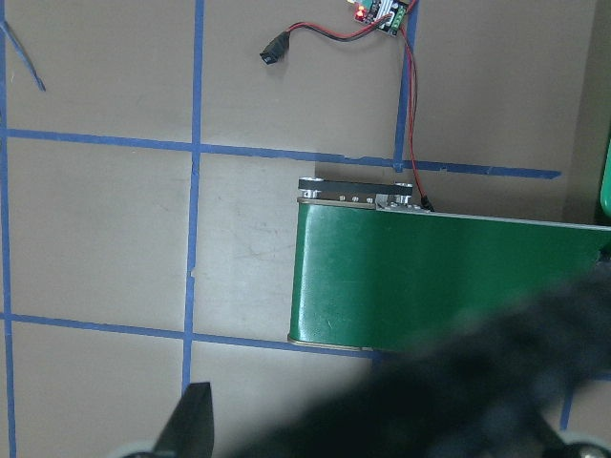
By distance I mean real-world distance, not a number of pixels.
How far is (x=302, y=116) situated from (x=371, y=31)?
4.77 inches

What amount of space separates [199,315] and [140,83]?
29.1 centimetres

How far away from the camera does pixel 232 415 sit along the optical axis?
22.91 inches

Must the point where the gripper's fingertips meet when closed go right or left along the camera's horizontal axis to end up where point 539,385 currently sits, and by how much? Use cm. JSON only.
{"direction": "right", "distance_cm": 8.3}

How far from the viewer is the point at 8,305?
0.579 meters

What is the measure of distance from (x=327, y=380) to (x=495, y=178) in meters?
0.320

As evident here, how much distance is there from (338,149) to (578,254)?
0.276 meters

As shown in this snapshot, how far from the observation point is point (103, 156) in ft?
1.771

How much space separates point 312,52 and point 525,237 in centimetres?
30.7

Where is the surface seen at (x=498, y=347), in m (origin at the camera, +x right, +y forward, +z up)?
(0.083, 0.192, -0.051)

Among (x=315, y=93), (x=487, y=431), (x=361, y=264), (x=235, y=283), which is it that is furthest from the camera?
(x=235, y=283)

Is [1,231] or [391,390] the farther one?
[1,231]

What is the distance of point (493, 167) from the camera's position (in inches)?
20.11

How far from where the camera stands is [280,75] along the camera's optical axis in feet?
1.677

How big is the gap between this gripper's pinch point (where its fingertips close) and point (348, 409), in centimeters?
2.0

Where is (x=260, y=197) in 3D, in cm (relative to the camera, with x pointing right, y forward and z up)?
(-5.8, 53.4, 4.1)

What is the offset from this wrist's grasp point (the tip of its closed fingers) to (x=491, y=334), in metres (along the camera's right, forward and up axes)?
(0.069, 0.037, 0.011)

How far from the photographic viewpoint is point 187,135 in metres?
0.529

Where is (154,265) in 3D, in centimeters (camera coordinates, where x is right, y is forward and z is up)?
(-19.4, 55.7, -4.4)

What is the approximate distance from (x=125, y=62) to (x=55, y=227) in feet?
0.733

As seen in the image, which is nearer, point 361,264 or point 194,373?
point 361,264

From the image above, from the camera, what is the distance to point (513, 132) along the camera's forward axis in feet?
1.652

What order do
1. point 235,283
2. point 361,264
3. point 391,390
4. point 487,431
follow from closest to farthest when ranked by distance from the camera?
point 487,431
point 391,390
point 361,264
point 235,283

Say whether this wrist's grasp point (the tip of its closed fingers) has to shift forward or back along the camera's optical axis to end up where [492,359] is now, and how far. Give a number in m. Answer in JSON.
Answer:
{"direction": "forward", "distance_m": 0.026}

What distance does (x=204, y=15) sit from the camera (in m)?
0.507

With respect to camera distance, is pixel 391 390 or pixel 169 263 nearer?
pixel 391 390

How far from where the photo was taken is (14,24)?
524 mm
